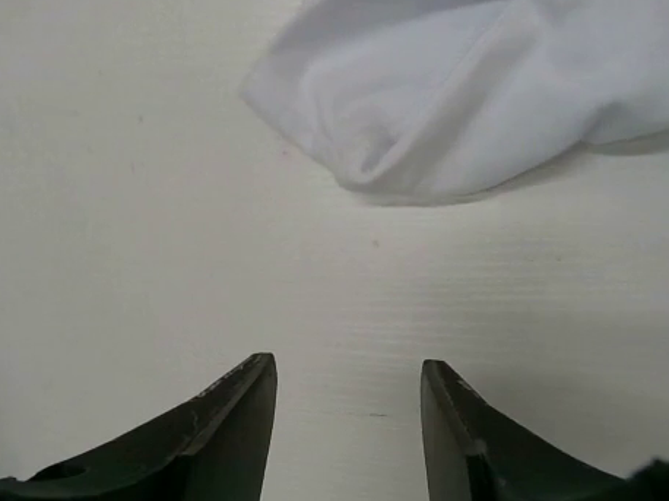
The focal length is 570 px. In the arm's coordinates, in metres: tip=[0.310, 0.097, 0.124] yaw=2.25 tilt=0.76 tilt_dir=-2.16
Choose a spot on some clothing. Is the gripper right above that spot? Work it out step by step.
Clothing: pixel (516, 70)
Where the gripper would land: (424, 308)
Error right in the image ≈ 0.036 m
Error up in the image ≈ 0.098 m
Image right, in the arm's axes = (cos(yaw), sin(yaw)) = (cos(2.25), sin(2.25)) = (-0.628, 0.778)
Image up, in the arm's axes = (-sin(yaw), cos(yaw)) = (-0.778, -0.628)
Move = error right × image right + error up × image up = 0.036 × (-0.628, 0.778) + 0.098 × (-0.778, -0.628) = (-0.099, -0.034) m
Goal = tip + move = (0.310, 0.097) + (-0.099, -0.034) = (0.211, 0.063) m
Length of the move = √((-0.099)² + (-0.034)²) = 0.105 m
Lined up (within 0.02 m)? 0.105 ≥ 0.02, so no
